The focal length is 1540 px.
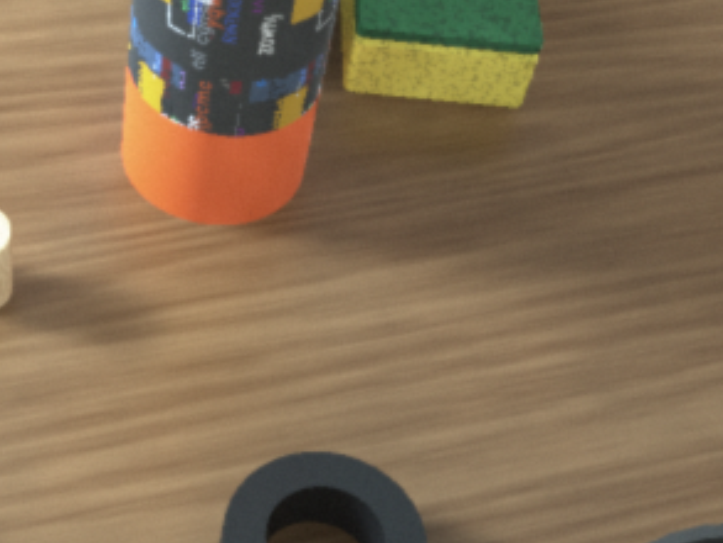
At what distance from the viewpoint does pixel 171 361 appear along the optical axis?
0.454m

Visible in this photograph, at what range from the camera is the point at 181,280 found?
47.5 cm

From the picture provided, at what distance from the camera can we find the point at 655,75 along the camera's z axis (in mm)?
572

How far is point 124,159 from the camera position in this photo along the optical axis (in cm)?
49.9

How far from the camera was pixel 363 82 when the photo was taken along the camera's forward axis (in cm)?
53.4

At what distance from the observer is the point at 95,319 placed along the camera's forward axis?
1.507 feet

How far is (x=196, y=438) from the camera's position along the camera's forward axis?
43.9cm

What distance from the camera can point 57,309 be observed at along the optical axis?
0.459 m
